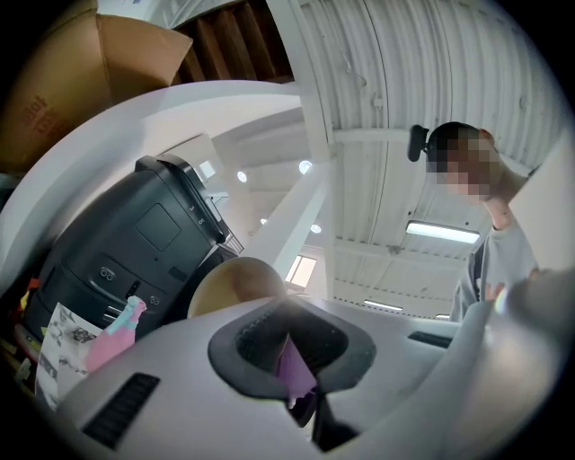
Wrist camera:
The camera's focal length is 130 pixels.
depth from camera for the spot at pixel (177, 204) About 45 centimetres from the camera.
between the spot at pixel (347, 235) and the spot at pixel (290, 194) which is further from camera The spot at pixel (347, 235), by depth.
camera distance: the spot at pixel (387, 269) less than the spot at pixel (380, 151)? No.
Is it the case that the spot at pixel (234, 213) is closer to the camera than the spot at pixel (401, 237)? No.
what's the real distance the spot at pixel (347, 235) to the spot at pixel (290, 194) Around 184 centimetres.
